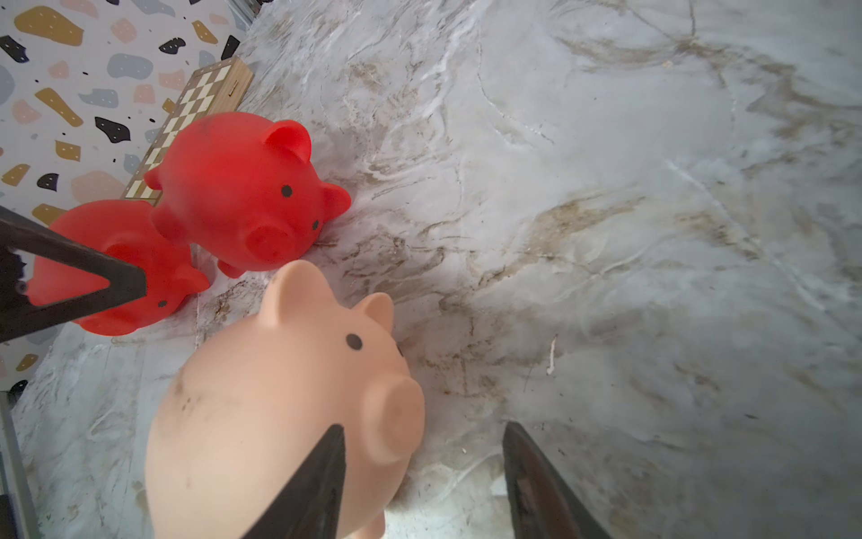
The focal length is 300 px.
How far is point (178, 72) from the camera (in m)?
0.542
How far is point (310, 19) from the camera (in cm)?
44.2
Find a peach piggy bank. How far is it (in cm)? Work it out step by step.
Pixel: (306, 365)
Endpoints: (163, 399), (423, 399)
Apparent span = 423 − 163 = 260 px
Real span ≈ 10.1 cm
Distance from the camera = focal length × real span ÷ apparent span = 300 × 10.1 ÷ 260 = 11.7 cm
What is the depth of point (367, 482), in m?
0.111
